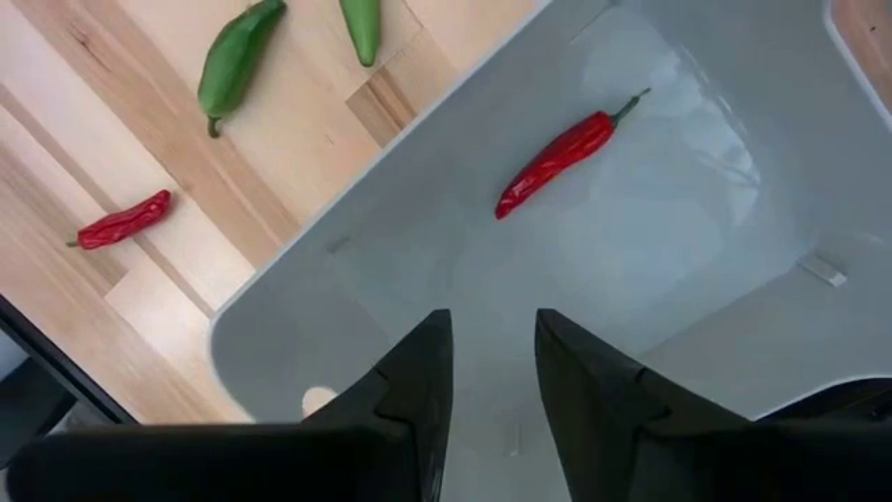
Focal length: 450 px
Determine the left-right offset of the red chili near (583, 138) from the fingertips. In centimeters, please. 3.7 right
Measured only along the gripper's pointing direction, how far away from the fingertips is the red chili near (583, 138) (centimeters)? 7.2
